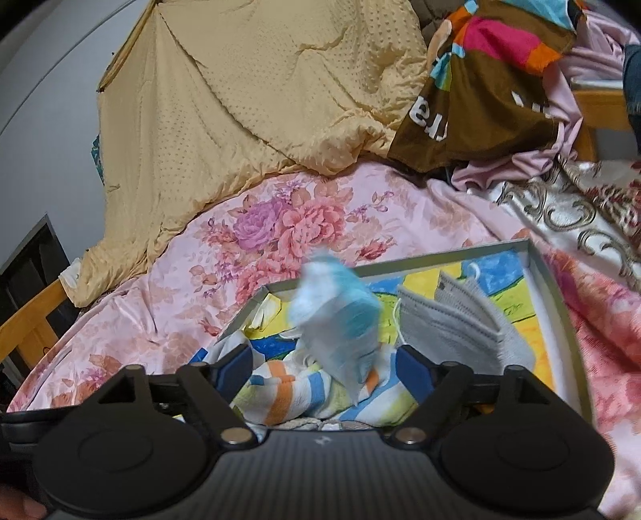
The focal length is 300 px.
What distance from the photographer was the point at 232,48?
740 mm

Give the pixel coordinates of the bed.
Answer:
(168,319)

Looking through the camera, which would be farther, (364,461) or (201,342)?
(201,342)

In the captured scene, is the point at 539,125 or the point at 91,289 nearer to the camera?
the point at 539,125

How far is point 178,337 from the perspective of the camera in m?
0.38

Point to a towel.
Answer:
(288,395)

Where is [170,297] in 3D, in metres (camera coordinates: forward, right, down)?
(0.526, -0.302, 0.039)

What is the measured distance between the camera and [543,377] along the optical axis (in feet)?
0.54

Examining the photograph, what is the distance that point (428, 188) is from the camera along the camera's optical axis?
1.619 ft

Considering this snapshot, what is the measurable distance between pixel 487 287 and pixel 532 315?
0.204 feet

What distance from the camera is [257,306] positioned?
1.337 ft

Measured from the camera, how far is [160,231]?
69.2 cm

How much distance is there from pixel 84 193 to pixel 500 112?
157.5cm

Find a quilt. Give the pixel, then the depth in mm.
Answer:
(248, 99), 736 mm

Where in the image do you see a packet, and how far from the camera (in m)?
(341,315), 0.147 m

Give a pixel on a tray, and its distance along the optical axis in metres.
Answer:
[557, 304], 0.186 metres

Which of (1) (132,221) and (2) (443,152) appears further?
(1) (132,221)

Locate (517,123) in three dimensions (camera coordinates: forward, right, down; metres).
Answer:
(0.300, 0.262, -0.210)

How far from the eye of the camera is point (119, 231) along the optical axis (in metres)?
0.80

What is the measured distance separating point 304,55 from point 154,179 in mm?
611

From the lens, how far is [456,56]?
366 millimetres

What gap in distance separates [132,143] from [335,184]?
2.753 ft
